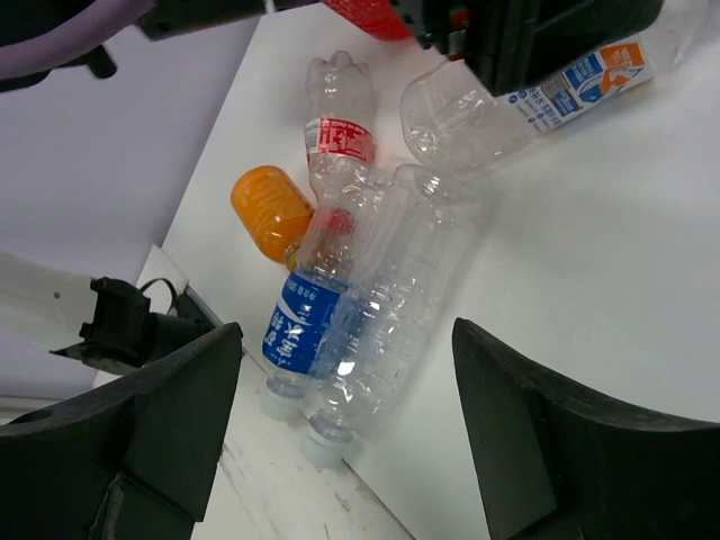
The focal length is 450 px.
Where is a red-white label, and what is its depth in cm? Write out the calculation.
Position in the image: (329, 135)
Edges: (306, 133), (373, 143)
Size in the image = sqrt((373 - 306)**2 + (143 - 133)**2) = 68 px
Actual size ~ 5.8 cm
Depth = focal length * actual size / size in the image = 450 * 5.8 / 68 = 38.4 cm
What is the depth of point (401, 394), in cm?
30.6
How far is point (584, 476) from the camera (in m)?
0.062
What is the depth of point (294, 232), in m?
0.384
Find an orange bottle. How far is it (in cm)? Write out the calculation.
Position in the image: (273, 210)
Edges: (250, 234), (303, 196)
Size in the image = sqrt((303 - 250)**2 + (234 - 196)**2) = 65 px
Actual size ~ 5.8 cm
Depth = focal length * actual size / size in the image = 450 * 5.8 / 65 = 40.2 cm
